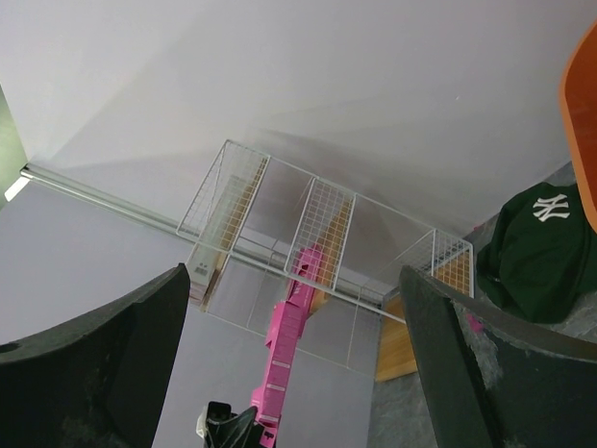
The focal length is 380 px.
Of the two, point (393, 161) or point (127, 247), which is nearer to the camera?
point (393, 161)

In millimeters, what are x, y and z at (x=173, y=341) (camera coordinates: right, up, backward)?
(-43, -41, -129)

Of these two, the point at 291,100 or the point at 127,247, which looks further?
the point at 127,247

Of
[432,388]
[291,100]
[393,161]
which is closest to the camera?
[432,388]

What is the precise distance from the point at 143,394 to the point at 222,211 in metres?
0.525

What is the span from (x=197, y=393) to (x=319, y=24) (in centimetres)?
72.2

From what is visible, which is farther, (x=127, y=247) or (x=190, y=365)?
(x=127, y=247)

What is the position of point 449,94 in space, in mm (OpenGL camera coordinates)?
(209, 179, -516)

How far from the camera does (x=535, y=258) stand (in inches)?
17.68

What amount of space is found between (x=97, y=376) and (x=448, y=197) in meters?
0.666

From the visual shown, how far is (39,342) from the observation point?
3.03 inches

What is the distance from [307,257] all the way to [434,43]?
369 mm

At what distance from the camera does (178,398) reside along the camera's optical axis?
2.512 ft

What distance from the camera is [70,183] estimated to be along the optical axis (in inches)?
36.17

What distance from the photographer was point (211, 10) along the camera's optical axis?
506 mm

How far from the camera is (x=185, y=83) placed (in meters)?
0.613

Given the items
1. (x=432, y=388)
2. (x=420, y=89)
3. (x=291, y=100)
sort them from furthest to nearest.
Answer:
(x=291, y=100) → (x=420, y=89) → (x=432, y=388)

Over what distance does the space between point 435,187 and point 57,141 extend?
2.614ft

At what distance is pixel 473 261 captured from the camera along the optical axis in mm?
666

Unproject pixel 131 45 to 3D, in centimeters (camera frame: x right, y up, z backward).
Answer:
(-26.2, 27.9, -58.2)

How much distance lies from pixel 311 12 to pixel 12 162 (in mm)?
2598

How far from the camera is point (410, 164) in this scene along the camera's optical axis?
628 millimetres

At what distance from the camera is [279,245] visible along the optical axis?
910 mm
